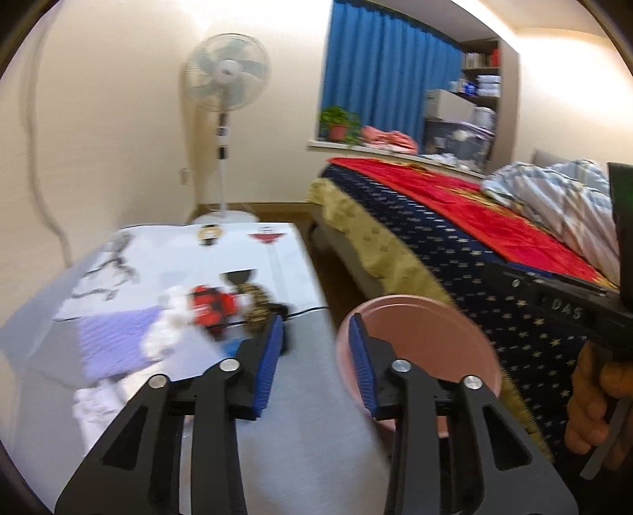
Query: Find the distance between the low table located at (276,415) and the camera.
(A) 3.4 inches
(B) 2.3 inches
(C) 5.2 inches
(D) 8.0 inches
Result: D
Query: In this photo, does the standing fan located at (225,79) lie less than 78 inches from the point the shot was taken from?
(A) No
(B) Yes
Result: B
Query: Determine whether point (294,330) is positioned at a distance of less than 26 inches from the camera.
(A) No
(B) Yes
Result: B
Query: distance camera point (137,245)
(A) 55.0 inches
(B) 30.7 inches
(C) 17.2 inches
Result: C
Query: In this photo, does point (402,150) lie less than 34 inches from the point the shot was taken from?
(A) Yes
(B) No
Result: B
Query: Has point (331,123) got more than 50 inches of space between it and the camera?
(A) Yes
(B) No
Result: A
